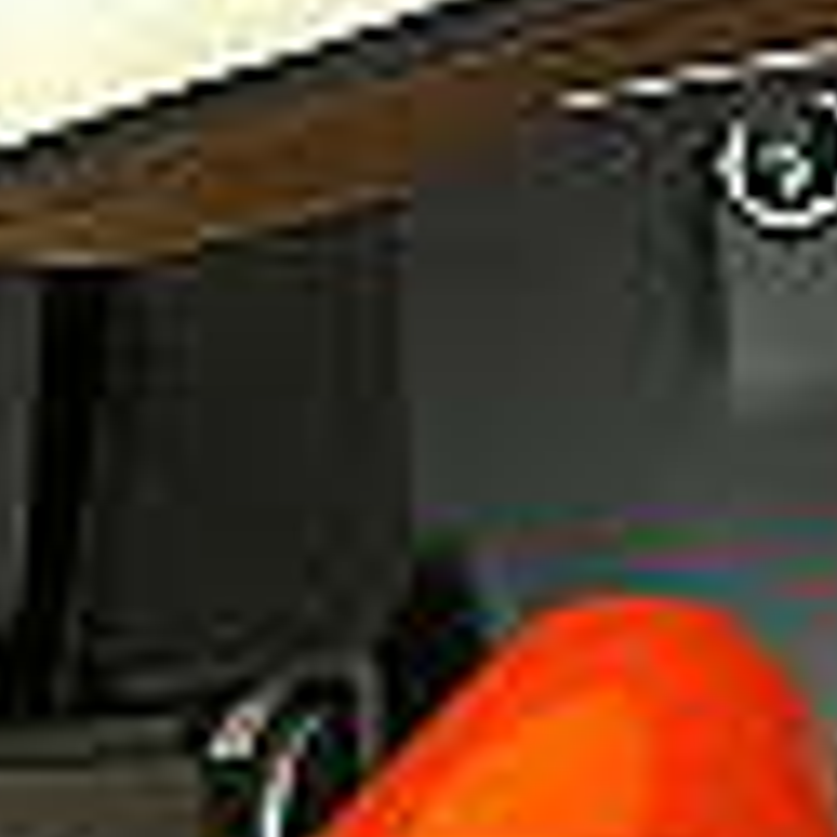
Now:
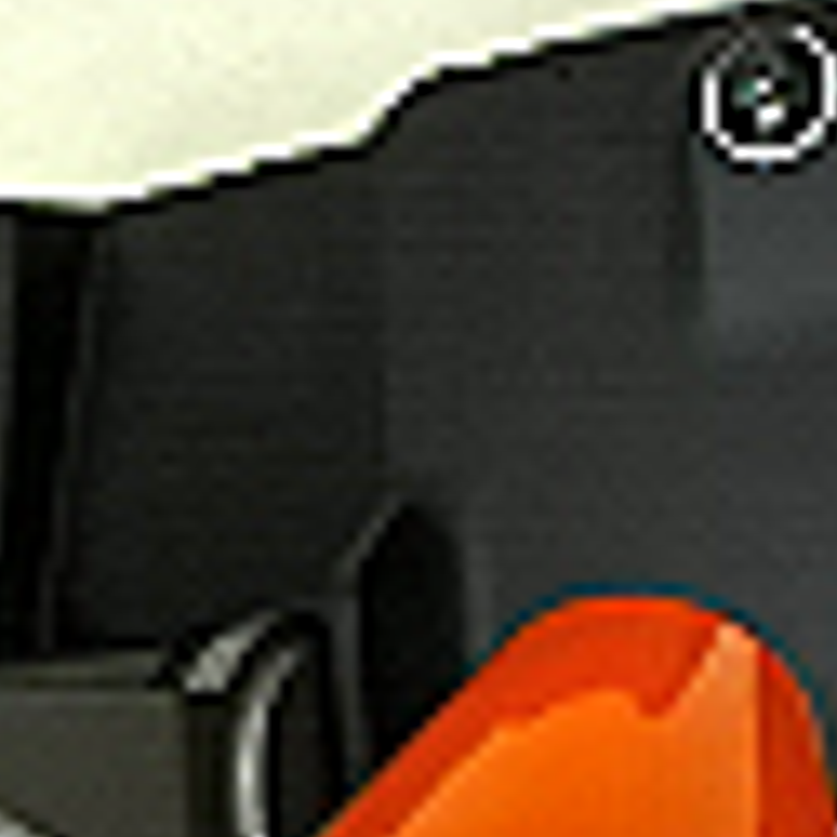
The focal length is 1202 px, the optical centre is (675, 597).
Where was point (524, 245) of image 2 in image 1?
[550, 307]
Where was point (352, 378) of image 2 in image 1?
[375, 435]
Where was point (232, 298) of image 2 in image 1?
[256, 353]
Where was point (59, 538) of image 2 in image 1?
[83, 591]
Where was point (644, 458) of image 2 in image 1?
[669, 520]
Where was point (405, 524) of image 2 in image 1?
[430, 583]
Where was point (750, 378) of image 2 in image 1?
[776, 442]
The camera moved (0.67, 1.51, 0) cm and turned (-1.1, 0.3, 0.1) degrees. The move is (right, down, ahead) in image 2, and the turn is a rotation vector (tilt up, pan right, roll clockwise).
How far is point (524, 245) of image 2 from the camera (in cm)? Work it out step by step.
In image 1: (550, 307)
Lens distortion: small
Without the rotation = (550, 307) rotated by (1.1, -0.3, -0.1) degrees = (542, 283)
Parallax in y = 283 − 245 = 38 px
Pixels from centre = 283 − 597 = -314 px
Depth = (focal length × move down − pixels from centre × move ahead) ÷ parallax = (1202 × 1.51 − (-314) × 0) ÷ 38 = (1815.02 − 0) ÷ 38 = 1815.02 ÷ 38 = 47.8 cm
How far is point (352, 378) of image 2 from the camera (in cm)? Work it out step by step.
In image 1: (375, 435)
Lens distortion: small
Without the rotation = (375, 435) rotated by (1.1, -0.3, -0.1) degrees = (367, 412)
Parallax in y = 412 − 378 = 34 px
Pixels from centre = 412 − 597 = -185 px
Depth = (focal length × move down − pixels from centre × move ahead) ÷ parallax = (1202 × 1.51 − (-185) × 0) ÷ 34 = (1815.02 − 0) ÷ 34 = 1815.02 ÷ 34 = 53.4 cm
